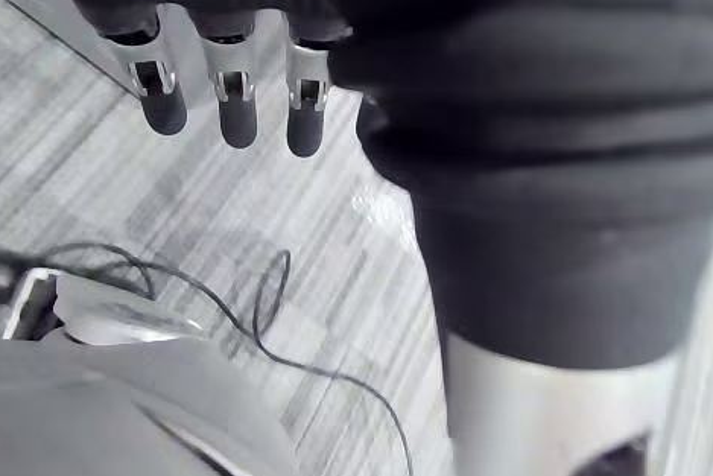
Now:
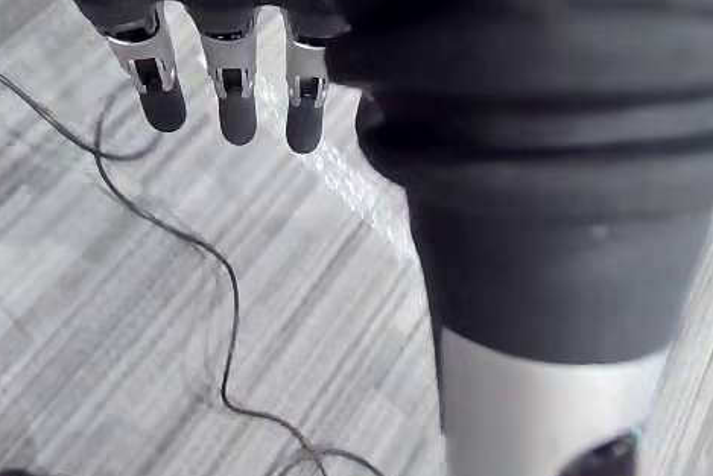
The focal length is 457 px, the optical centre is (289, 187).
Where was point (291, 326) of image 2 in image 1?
hidden
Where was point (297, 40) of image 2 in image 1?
on the gripper
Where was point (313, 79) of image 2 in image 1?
on the gripper
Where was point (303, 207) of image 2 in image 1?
hidden
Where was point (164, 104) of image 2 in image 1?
on the gripper
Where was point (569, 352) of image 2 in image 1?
on the gripper
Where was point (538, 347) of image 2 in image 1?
on the gripper
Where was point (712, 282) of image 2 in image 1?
out of view
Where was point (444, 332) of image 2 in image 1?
on the gripper
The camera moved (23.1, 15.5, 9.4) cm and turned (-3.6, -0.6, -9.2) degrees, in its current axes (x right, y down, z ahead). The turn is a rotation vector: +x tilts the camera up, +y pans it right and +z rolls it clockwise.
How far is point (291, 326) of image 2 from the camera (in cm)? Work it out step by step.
Match in image 1: hidden, so can't triangulate
Estimated depth ≈ 68.8 cm
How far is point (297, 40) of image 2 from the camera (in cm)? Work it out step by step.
Match in image 1: it moves with the camera, so can't triangulate
Estimated depth ≈ 12.9 cm
